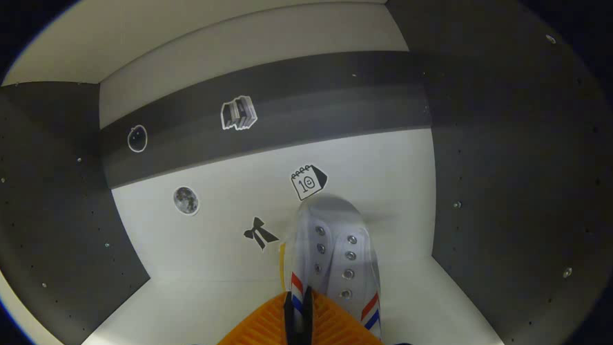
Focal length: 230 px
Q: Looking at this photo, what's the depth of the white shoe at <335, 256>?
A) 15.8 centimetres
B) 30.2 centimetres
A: A)
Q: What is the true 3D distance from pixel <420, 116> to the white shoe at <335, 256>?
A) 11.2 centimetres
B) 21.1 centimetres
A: B)
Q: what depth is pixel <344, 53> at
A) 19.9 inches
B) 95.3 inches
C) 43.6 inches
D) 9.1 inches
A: D)
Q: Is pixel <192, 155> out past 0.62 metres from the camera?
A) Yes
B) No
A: B)
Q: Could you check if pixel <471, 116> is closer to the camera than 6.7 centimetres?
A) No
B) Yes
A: A)
